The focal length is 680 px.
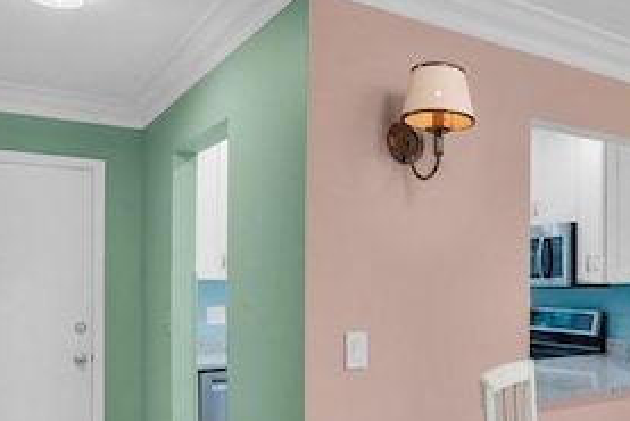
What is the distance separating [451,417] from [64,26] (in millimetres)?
2170

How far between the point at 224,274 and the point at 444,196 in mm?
1863

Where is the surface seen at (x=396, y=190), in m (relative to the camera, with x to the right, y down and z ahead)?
(0.28, -0.07, 2.30)

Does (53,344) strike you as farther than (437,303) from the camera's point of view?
Yes

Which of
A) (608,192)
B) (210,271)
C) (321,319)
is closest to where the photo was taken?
(321,319)

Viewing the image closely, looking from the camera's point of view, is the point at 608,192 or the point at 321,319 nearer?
the point at 321,319

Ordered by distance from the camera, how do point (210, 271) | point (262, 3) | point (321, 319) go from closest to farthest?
point (321, 319), point (262, 3), point (210, 271)

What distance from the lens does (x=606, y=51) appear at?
2.76 metres

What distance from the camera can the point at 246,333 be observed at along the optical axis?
2.61 meters

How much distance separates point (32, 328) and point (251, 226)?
2006mm

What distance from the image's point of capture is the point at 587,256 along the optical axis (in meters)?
3.34

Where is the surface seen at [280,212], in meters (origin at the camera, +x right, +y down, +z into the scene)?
(-0.10, 0.01, 2.36)

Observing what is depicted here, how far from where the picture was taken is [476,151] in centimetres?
247

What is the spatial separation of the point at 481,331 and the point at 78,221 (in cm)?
260

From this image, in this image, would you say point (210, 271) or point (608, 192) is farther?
point (210, 271)

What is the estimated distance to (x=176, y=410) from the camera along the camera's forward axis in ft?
12.0

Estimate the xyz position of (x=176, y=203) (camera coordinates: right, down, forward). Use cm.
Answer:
(-66, -2, 373)

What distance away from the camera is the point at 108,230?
4.26 metres

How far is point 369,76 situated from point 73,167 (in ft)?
7.90

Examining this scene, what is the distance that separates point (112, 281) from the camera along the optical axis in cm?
424

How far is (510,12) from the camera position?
251 cm

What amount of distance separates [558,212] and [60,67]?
2.57 meters

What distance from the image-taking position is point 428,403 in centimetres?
230
